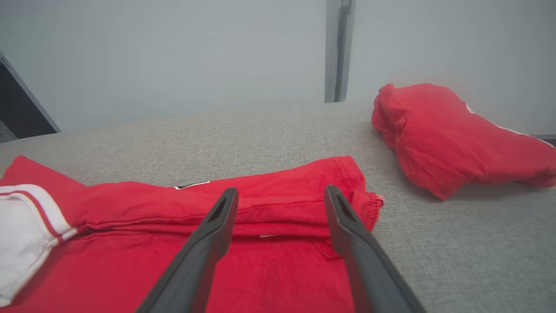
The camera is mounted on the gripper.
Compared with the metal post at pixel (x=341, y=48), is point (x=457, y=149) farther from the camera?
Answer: No.
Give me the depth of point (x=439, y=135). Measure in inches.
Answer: About 7.0 inches.
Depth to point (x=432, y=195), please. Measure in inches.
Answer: About 7.7 inches.
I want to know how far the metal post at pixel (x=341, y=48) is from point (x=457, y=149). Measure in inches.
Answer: About 20.8 inches.
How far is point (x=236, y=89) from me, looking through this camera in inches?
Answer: About 25.7 inches.
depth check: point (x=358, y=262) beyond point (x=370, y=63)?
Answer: No.
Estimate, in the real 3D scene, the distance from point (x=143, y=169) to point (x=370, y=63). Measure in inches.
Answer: About 25.0 inches.
